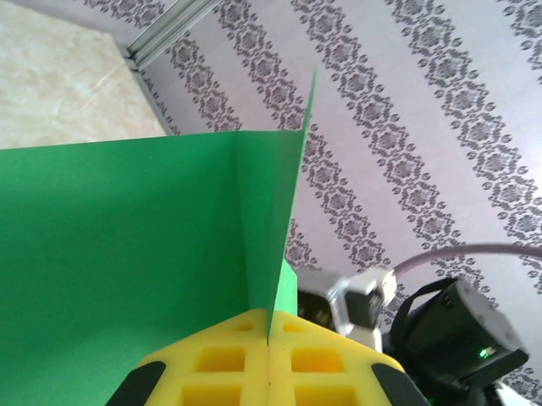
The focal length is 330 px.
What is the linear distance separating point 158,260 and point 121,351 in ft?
0.124

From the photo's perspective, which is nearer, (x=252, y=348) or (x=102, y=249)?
(x=252, y=348)

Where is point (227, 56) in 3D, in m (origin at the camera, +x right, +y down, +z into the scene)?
(-0.074, -0.292, 0.646)

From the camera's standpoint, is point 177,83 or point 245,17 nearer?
point 245,17

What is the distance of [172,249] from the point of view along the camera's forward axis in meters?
0.135

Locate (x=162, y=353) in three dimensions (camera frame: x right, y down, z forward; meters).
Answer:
(-0.021, 0.030, 0.067)

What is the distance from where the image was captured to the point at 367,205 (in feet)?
2.087

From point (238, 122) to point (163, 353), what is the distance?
0.636 meters

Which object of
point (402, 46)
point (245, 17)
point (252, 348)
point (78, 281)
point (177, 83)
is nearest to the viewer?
point (252, 348)

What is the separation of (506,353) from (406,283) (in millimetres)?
482

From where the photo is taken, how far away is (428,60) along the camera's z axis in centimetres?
55.3

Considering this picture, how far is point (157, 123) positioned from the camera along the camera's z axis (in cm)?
61.1

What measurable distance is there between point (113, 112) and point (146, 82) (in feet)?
0.705

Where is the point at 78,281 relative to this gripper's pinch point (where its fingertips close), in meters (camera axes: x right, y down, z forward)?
(-0.072, -0.005, 0.033)

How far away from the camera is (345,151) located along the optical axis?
0.625 metres

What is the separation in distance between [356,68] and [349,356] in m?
0.606

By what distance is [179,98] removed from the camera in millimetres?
692

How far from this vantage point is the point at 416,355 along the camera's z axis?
0.757ft

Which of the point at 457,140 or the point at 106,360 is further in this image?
the point at 457,140

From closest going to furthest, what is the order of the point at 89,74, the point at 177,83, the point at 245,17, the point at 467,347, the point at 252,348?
1. the point at 252,348
2. the point at 467,347
3. the point at 89,74
4. the point at 245,17
5. the point at 177,83

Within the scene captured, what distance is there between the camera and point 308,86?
619mm

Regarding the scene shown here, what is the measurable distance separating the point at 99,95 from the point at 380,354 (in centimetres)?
56.1

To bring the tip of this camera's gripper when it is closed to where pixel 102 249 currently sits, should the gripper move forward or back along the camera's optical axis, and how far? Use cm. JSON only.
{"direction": "forward", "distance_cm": 3.5}

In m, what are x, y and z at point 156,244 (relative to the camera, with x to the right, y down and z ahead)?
(-0.044, 0.015, 0.134)

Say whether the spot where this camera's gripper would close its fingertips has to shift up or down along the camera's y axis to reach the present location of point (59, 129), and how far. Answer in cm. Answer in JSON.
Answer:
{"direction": "up", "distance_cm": 13.0}

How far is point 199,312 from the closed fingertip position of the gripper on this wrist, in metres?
0.052

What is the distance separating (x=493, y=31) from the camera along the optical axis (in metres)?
0.520
